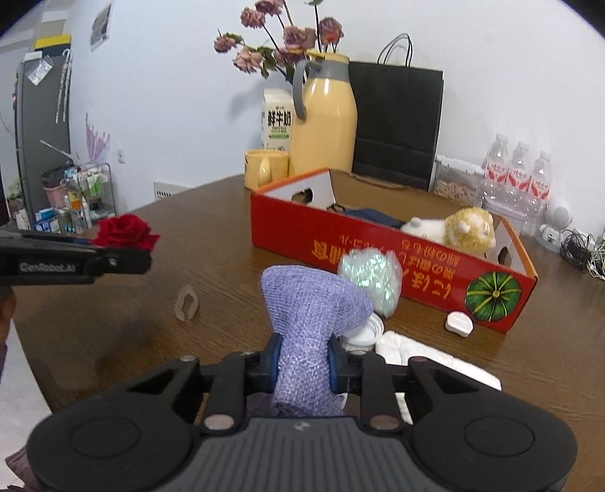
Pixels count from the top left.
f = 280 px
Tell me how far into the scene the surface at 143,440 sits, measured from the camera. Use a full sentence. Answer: The distance from the camera to the surface at 143,440 is 4.4 cm.
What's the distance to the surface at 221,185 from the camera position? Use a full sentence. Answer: The range from the camera to the surface at 221,185 is 59.8 cm.
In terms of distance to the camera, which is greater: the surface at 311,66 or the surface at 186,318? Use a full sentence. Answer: Checking the surface at 311,66 against the surface at 186,318, the farther from the camera turns out to be the surface at 311,66.
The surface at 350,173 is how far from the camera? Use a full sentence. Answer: From the viewpoint of this photo, the surface at 350,173 is 47.5 cm away.
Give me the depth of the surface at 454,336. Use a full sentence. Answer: The distance from the camera to the surface at 454,336 is 23.5 cm.
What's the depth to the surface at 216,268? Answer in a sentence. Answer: The camera's distance to the surface at 216,268 comes out to 30.5 cm.
